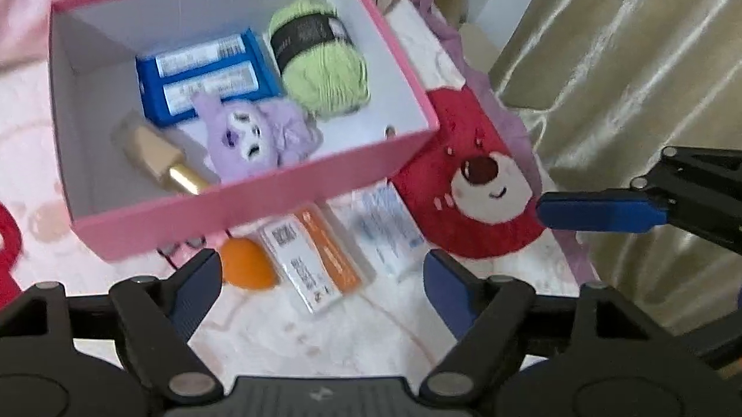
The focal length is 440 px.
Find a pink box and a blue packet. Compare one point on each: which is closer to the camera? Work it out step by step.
Pink box: pixel (119, 212), depth ≈ 25.1 cm
Blue packet: pixel (230, 66), depth ≈ 42.1 cm
Depths: 25.1 < 42.1
Answer: pink box
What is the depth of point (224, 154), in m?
0.369
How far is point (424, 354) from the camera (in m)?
0.354
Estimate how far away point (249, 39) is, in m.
0.446
